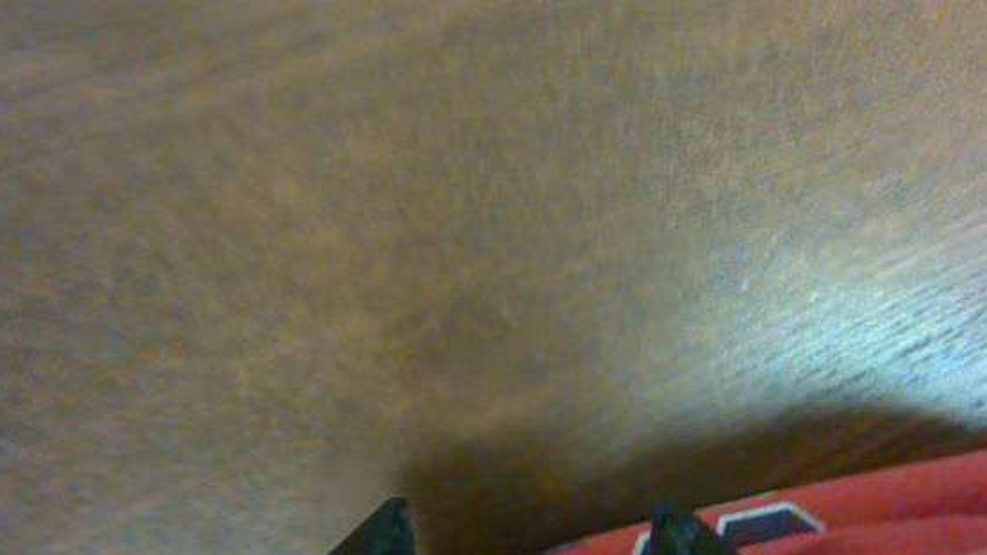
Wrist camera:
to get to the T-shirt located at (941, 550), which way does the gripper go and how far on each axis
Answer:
0.091m to the right, 0.030m down and 0.022m forward in the gripper frame.
